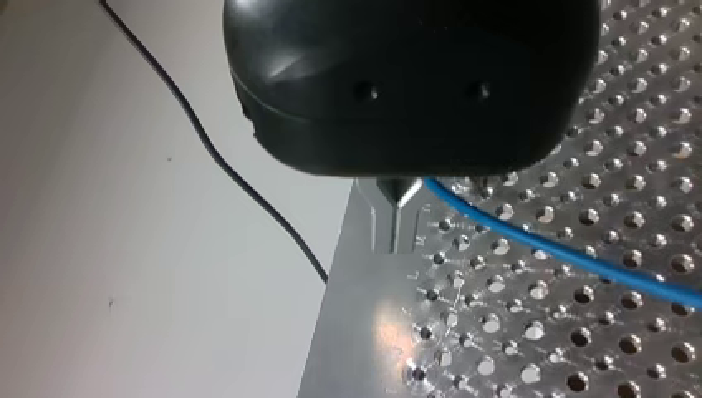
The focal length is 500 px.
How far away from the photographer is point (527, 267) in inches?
9.87

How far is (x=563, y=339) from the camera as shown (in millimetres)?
232

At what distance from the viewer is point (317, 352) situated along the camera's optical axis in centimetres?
26.9

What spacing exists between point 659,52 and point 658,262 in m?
0.122

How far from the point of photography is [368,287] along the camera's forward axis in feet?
0.902

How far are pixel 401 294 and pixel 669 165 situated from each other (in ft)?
0.484

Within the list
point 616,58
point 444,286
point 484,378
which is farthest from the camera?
point 616,58

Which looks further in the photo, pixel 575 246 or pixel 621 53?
pixel 621 53

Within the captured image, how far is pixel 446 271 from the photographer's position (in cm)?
26.5

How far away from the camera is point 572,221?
0.829 feet

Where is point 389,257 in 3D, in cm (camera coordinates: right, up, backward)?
(1.8, -2.4, -27.8)

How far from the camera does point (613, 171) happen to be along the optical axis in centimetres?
25.7

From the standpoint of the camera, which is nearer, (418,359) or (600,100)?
(418,359)

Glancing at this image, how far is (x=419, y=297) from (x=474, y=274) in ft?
0.100

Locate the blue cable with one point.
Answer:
(547, 244)

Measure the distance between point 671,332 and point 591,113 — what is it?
0.396ft

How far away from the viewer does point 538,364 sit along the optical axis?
232 mm

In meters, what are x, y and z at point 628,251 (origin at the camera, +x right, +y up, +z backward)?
(0.128, -0.017, -0.238)
